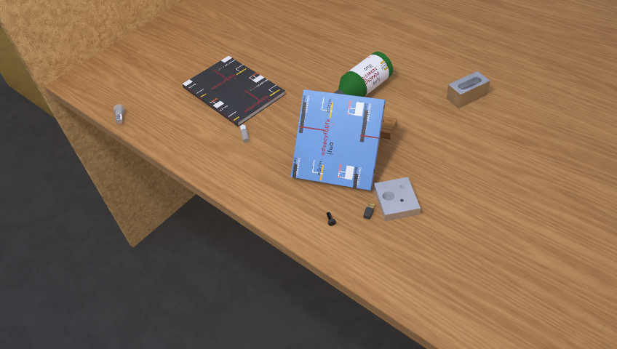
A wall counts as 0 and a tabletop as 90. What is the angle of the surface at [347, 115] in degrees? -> 46 degrees.
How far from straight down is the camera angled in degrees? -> 42 degrees.
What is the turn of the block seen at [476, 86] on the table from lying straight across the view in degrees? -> 29 degrees.
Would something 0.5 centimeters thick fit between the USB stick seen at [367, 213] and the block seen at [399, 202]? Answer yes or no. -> Yes.
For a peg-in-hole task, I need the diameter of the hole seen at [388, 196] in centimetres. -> 2.2 centimeters.
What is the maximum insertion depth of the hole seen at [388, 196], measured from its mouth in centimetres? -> 1.1 centimeters.
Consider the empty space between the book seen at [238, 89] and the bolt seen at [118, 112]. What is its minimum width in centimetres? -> 14.6 centimeters.
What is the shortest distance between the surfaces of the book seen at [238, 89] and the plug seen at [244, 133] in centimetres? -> 1.0 centimeters.
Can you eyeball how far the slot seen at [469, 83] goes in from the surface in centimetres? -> 1.7 centimeters.
